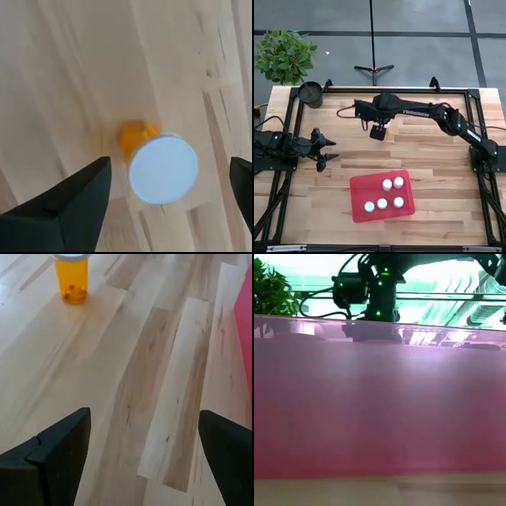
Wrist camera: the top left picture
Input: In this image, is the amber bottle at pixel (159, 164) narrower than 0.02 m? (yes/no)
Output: no
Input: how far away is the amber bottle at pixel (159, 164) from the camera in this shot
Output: Maybe 0.138 m.
